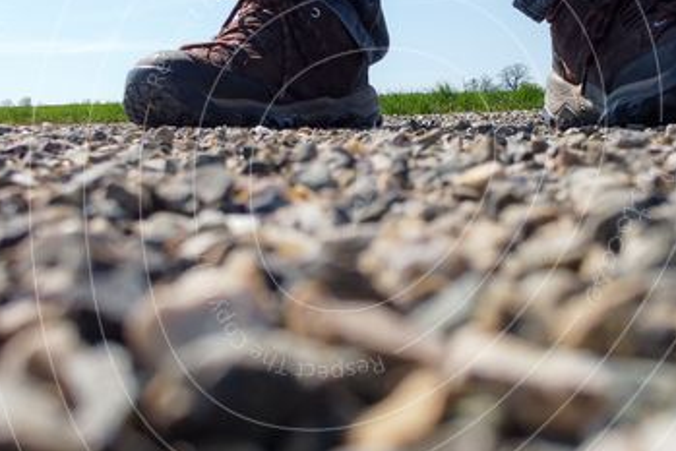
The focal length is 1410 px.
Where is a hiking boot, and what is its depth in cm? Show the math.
Pixel: (260, 62)
Opposite edges: (124, 90), (365, 49)
Apparent span = sqrt((365 - 124)**2 + (90 - 49)**2) = 244 px
True span ~ 25.2 cm
Depth = focal length * true span / apparent span = 1410 * 25.2 / 244 = 145.6 cm
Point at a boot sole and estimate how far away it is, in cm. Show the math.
Pixel: (229, 107)
Opposite edges: (124, 91), (380, 117)
Apparent span = sqrt((380 - 124)**2 + (117 - 91)**2) = 257 px
True span ~ 26.3 cm
Depth = focal length * true span / apparent span = 1410 * 26.3 / 257 = 144.3 cm
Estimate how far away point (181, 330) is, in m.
0.74
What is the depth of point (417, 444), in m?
0.66
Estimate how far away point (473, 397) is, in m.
0.69
